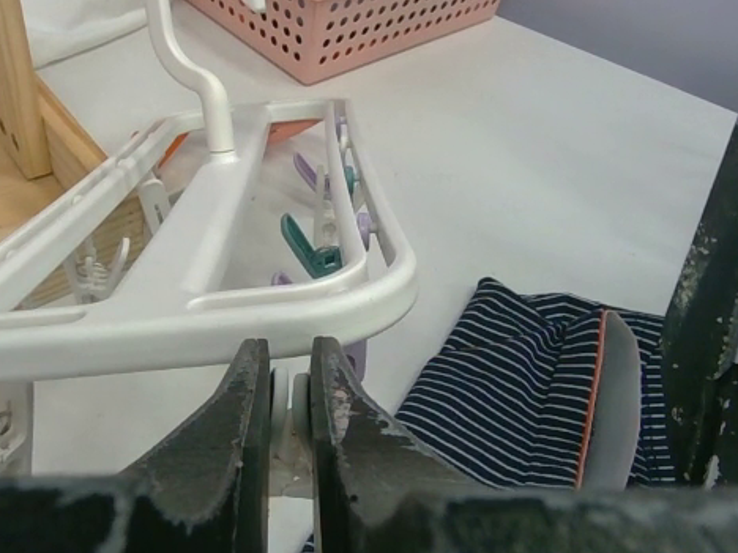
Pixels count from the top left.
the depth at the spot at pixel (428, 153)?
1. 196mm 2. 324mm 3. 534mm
3. 534mm
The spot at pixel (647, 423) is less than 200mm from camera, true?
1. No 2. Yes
1. No
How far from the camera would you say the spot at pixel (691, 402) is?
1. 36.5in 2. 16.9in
2. 16.9in
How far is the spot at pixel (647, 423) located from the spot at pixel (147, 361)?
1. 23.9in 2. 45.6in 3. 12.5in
3. 12.5in
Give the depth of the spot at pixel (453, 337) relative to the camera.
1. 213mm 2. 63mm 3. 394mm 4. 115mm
3. 394mm
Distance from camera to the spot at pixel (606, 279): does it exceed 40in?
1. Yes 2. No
2. No
